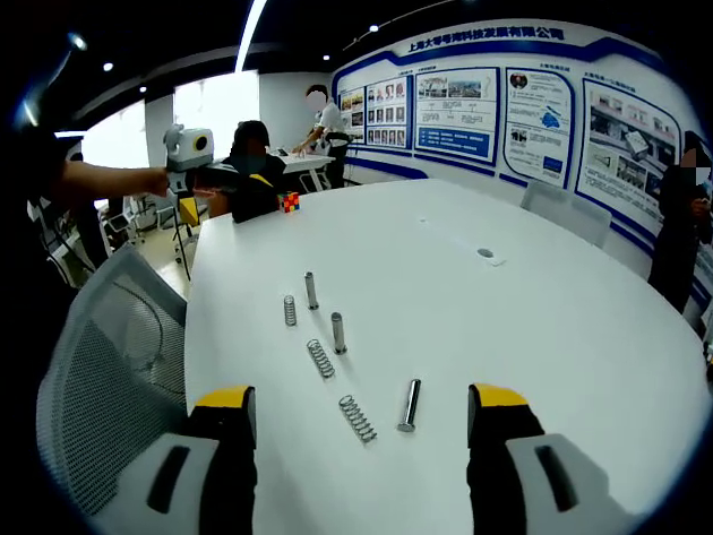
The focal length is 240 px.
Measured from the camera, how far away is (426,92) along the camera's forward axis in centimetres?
220.2

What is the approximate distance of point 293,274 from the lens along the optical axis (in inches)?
16.65

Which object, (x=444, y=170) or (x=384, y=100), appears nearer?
(x=444, y=170)

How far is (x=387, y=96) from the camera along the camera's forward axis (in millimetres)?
2781

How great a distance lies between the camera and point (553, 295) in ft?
1.12

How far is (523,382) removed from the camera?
20.9 centimetres

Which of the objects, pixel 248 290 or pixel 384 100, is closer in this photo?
pixel 248 290

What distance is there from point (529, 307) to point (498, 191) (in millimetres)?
2133

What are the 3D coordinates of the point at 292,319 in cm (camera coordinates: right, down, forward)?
(-8.9, 7.2, 31.8)

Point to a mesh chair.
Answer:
(110,369)

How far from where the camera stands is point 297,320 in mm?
322

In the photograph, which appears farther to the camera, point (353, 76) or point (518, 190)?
point (353, 76)

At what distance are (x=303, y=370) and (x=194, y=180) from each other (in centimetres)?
33.2

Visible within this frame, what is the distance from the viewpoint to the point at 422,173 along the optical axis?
2.81 m

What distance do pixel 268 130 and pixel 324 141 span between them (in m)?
2.25

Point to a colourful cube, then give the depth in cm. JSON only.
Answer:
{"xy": [290, 200], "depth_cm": 72.2}

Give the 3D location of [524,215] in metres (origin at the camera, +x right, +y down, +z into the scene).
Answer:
(0.655, -0.212, 0.755)

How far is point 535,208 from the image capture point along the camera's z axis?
799 millimetres

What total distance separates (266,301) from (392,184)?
856mm
